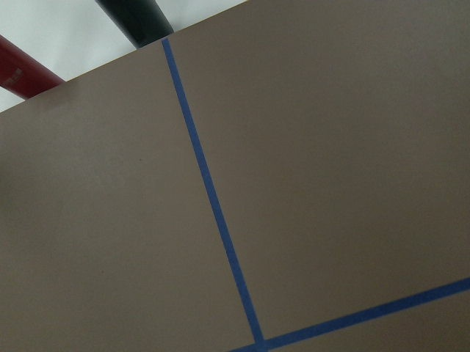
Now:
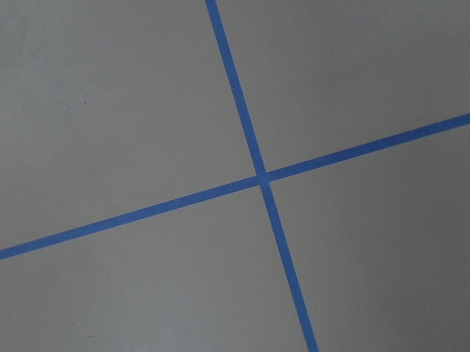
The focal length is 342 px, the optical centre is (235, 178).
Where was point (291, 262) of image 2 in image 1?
out of view
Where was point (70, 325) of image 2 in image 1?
out of view
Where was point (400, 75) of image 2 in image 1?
[387, 241]
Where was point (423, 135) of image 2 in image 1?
[421, 303]
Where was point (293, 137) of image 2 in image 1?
[287, 305]
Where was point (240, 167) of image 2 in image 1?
[238, 336]
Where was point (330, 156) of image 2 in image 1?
[326, 325]
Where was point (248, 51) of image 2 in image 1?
[242, 223]
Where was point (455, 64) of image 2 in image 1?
[442, 229]
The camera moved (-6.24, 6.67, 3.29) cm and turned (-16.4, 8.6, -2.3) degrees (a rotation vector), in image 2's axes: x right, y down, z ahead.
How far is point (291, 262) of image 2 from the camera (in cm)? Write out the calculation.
Match in image 1: out of view, so can't triangulate
Depth ≈ 34.7 cm
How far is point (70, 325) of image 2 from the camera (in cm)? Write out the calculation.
Match in image 1: out of view, so can't triangulate
Depth ≈ 36.8 cm
